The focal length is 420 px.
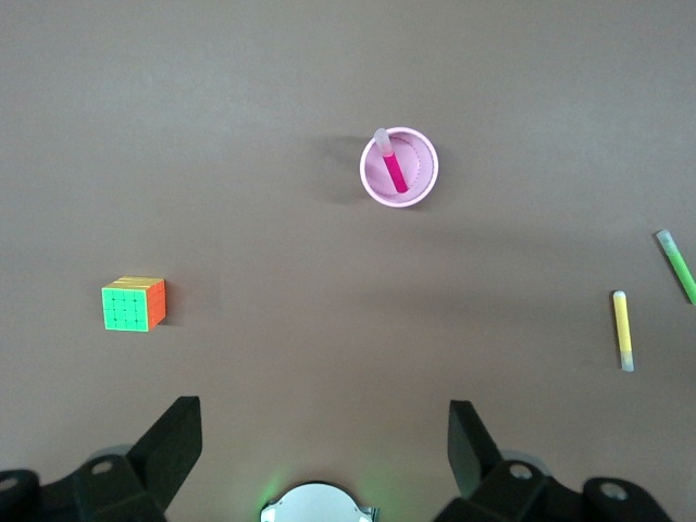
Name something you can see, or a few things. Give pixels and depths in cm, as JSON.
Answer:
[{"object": "pink cup", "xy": [399, 168], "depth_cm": 52.2}]

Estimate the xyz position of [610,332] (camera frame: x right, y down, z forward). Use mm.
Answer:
(394, 101, 635)

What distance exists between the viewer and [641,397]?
2.170 ft

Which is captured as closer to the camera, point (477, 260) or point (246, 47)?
point (246, 47)

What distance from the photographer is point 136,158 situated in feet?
1.86

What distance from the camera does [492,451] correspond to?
0.12m

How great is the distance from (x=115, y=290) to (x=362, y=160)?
364 mm

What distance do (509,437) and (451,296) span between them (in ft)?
0.86

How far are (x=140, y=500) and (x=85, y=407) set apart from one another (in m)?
0.70

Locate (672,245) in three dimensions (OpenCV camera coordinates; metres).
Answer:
(0.460, -0.029, 0.598)

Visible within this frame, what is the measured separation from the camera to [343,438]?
673 millimetres

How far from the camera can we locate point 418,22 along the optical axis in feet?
1.75

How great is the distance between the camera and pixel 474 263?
1.994 feet

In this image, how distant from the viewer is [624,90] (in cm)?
55.3

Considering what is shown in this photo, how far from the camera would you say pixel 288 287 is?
0.61 metres

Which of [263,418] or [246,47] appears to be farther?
[263,418]

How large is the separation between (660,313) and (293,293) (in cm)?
55.2

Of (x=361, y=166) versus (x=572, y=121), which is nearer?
(x=361, y=166)
